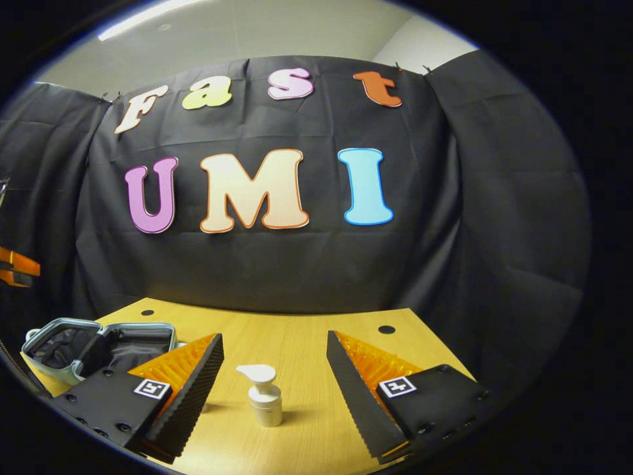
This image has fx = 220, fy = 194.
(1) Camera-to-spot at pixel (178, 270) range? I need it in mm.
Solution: around 656mm
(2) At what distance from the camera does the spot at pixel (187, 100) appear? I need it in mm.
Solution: around 654mm
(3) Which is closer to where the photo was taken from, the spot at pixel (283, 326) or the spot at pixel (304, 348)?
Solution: the spot at pixel (304, 348)
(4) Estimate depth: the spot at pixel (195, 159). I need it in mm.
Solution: around 649mm
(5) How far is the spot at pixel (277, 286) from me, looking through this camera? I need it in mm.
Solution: around 701mm
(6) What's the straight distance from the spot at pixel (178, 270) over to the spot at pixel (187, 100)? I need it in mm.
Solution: around 893mm
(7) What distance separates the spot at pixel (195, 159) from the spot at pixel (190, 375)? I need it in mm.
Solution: around 809mm
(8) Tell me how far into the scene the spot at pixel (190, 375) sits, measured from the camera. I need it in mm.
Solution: around 71mm
